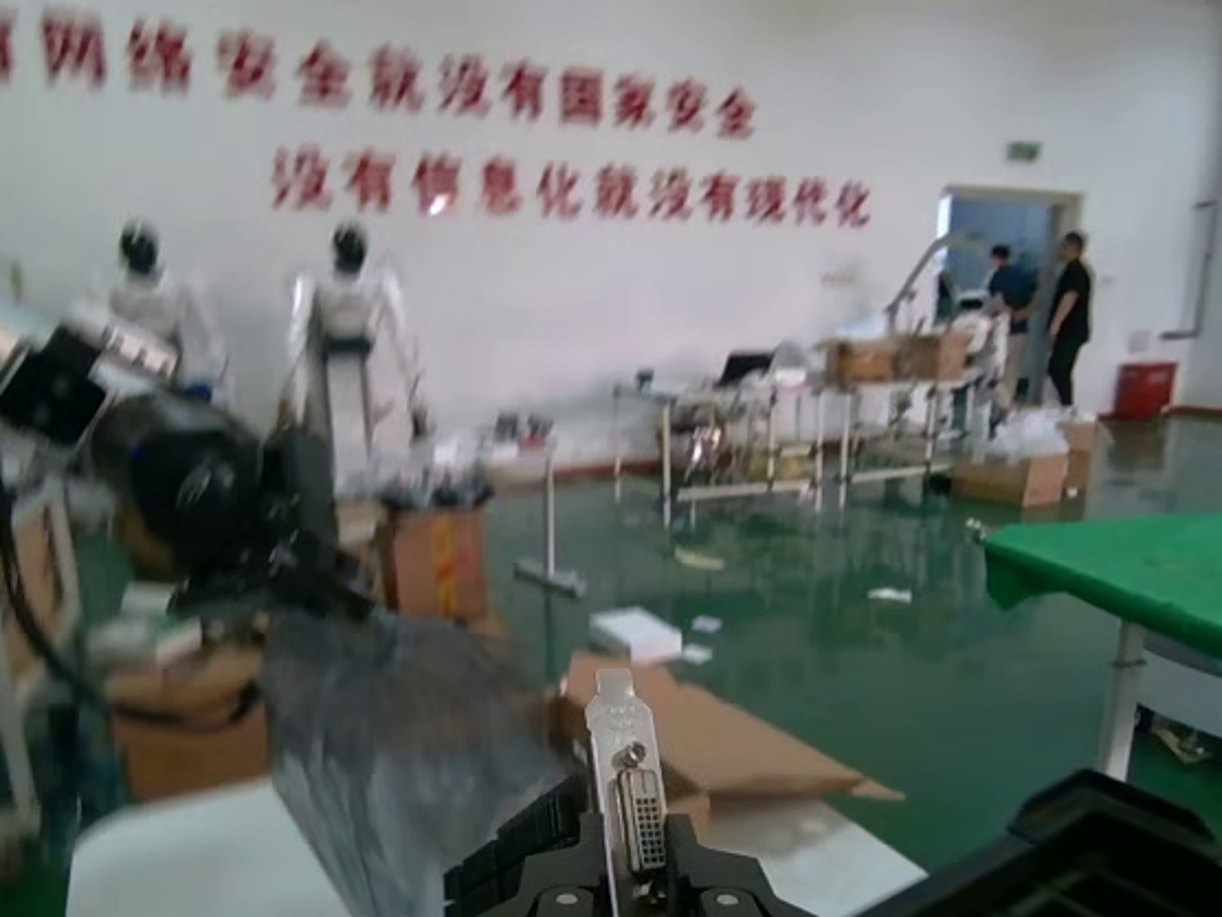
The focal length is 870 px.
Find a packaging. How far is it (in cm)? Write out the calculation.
Location: (431, 548)
Endpoints: (381, 570), (484, 563)
Size in the image = sqrt((484 - 381)^2 + (570 - 563)^2) = 103 px
True size ≈ 25.7 cm
Distance from the camera = focal length * true size / size in the image = 870 * 25.7 / 103 = 217.1 cm
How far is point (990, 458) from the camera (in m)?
4.569
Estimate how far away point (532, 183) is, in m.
4.799
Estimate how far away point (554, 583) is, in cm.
354.8
